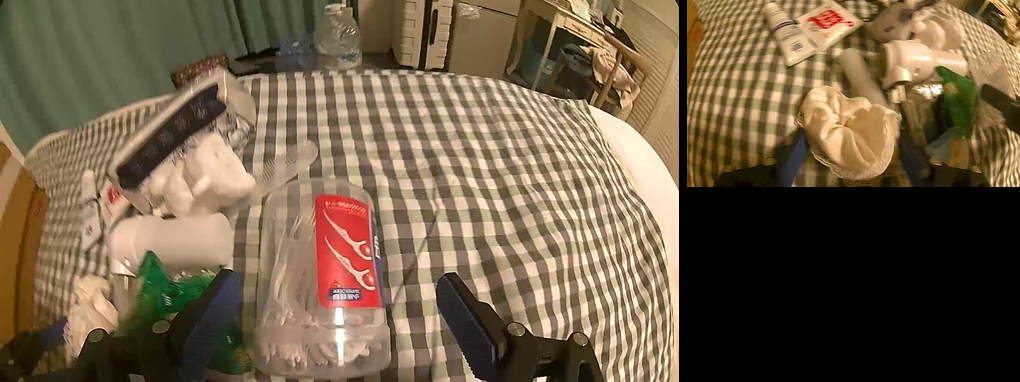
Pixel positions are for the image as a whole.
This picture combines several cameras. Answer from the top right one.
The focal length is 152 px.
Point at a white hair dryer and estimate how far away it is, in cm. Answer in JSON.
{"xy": [916, 63], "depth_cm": 11.6}
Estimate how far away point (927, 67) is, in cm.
11.8
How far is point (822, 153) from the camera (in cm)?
10.1
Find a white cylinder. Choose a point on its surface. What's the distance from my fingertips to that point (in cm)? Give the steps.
Where the fingertips would meet: at (851, 130), depth ≈ 13.1 cm
White cylinder: at (862, 73), depth ≈ 13.4 cm
Ahead = object depth - fingertip depth = 13.4 - 13.1 = 0.3 cm
Right of the fingertips ≈ 1.0 cm
Down from the fingertips ≈ -5.0 cm
Distance = sqrt(ahead^2 + right^2 + down^2) = sqrt(0.3^2 + 1.0^2 + (-5.0)^2) = 5.1 cm
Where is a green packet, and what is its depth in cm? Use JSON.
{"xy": [958, 103], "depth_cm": 9.4}
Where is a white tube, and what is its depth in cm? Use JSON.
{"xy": [786, 39], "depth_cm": 14.1}
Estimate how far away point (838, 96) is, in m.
0.117
